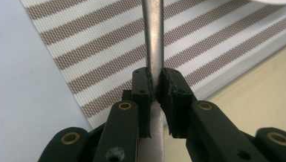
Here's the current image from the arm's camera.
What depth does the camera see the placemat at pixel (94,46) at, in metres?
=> Roughly 0.139 m.
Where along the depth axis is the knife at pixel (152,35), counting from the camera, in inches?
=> Roughly 3.7 in.
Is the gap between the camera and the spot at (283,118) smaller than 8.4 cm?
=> No.
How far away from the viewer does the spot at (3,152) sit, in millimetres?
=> Roughly 121 mm.
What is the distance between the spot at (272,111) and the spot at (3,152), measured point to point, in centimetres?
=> Roughly 25.2 cm.
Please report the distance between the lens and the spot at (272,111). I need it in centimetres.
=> Roughly 17.5 cm.
